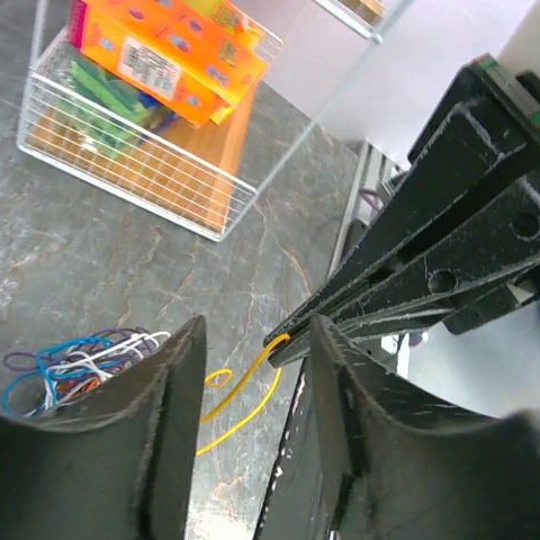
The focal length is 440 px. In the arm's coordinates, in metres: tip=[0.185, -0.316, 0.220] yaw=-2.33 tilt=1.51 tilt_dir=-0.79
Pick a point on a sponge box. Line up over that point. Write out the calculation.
Sponge box: at (192, 61)
Spot straight below the gripper: (111, 461)
Error right in the picture ≈ -0.020 m, after correcting for the viewing angle (in raw pixels, the point is right of the landing spot)
Error up in the picture ≈ 0.286 m
Picture right, in the arm's axes = (cos(yaw), sin(yaw)) = (cos(-2.33), sin(-2.33)) = (-0.688, -0.725)
Picture up, in the arm's axes = (-sin(yaw), cos(yaw)) = (0.725, -0.688)
Move = error right × picture right + error up × picture up = -0.020 × (-0.688, -0.725) + 0.286 × (0.725, -0.688) = (0.221, -0.182) m
Goal = tip + move = (0.185, -0.316) + (0.221, -0.182) = (0.406, -0.498) m
Distance to move = √(0.221² + (-0.182)²) = 0.286 m
Lined up to begin with (within 0.02 m)? 0.286 ≥ 0.02, so no
